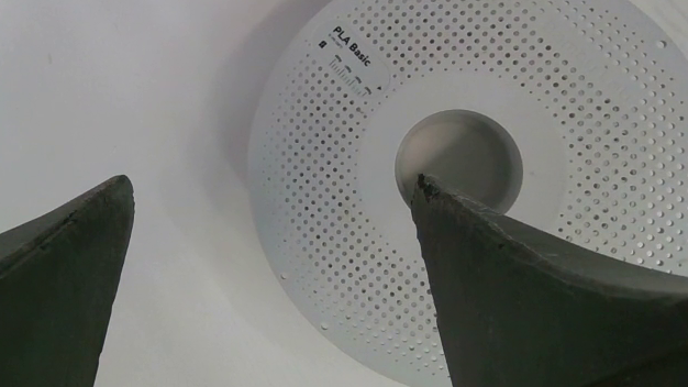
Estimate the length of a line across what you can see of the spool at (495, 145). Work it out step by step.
Physical size ≈ 19.7 cm
Edges: (264, 249), (685, 60)
Size in pixels = √((685 - 264)² + (249 - 60)²) = 461 px
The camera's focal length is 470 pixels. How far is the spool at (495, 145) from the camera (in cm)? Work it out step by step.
Depth = focal length · physical size / size in pixels = 470 · 19.7 / 461 = 20.1 cm
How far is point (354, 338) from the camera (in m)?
0.22
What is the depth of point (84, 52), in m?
0.35
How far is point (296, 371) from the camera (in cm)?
29.3
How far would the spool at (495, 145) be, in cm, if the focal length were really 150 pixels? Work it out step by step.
Depth = focal length · physical size / size in pixels = 150 · 19.7 / 461 = 6.4 cm
